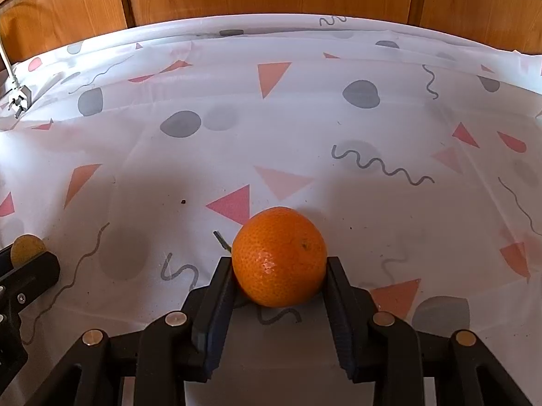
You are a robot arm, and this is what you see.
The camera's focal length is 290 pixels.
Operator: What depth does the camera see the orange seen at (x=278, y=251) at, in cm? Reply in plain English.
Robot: The depth is 9.9 cm.
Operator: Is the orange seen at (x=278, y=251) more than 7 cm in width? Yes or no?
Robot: No
